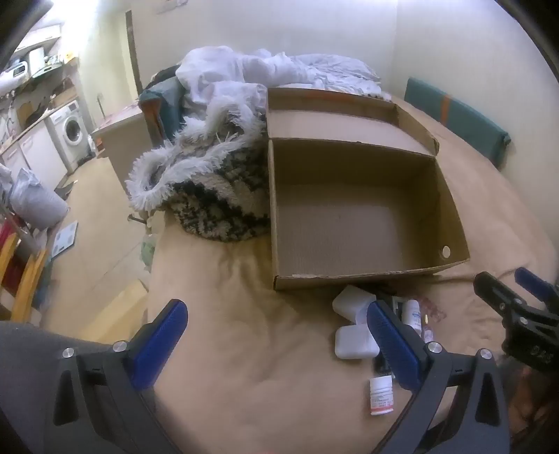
Find the difference in distance from the camera, the spot at pixel (205,108) versus the spot at pixel (343,176).
Answer:
~123mm.
Checking: how far is the spot at pixel (328,360) from my camera right now?
Answer:
~221mm.
Distance between the spot at pixel (254,392) and the spot at pixel (205,108) please
Answer:
~594mm.
How much is the distance from the spot at pixel (273,422) to the spot at pixel (343,176)?
Answer:
~365mm.
What's the camera's distance to the spot at pixel (273,422)?
Answer:
~173mm.
i need the depth for the spot at pixel (401,183)
Answer:
~350mm.
What's the length of the vector from the spot at pixel (328,360) to the spot at pixel (401,183)?
Answer:
~329mm.
Which object, the spot at pixel (254,392) or the spot at pixel (95,232), has more distance to the camera?
Answer:
The spot at pixel (95,232).
